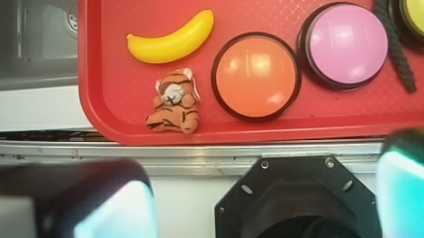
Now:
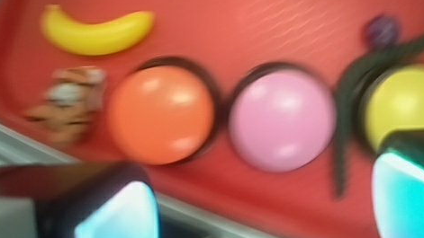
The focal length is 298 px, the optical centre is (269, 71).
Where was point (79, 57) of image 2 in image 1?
[166, 67]
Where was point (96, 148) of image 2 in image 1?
[208, 130]
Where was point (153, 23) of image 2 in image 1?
[213, 17]
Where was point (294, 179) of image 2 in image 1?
[370, 92]
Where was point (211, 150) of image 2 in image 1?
[298, 95]
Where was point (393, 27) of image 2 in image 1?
out of view
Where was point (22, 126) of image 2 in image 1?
[140, 138]
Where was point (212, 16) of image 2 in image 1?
out of view
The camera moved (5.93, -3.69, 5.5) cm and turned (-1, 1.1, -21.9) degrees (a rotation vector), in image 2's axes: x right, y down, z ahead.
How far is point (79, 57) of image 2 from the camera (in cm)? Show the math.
Same point in image 1: (166, 67)
Lens distortion: too large to triangulate
Depth ≈ 24.2 cm
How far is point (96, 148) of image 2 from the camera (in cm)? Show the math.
Same point in image 1: (208, 130)
Lens distortion: too large to triangulate
Depth ≈ 23.5 cm
